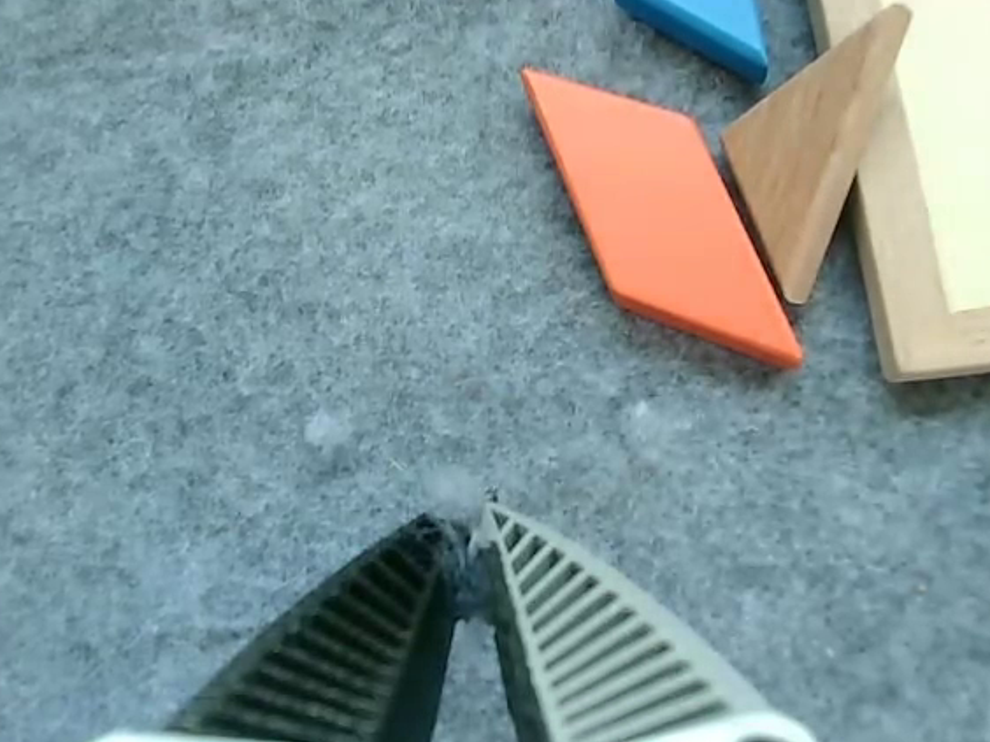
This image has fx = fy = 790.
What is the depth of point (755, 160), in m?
0.142
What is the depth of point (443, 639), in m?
0.115
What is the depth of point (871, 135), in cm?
14.0
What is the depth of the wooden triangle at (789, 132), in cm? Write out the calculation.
True size ≈ 2.2 cm
Endpoints: (744, 114), (861, 161)
Size in the image = √((861 - 744)² + (161 - 114)²) = 126 px
Depth = focal length × true size / size in the image = 790 × 2.2 / 126 = 13.8 cm
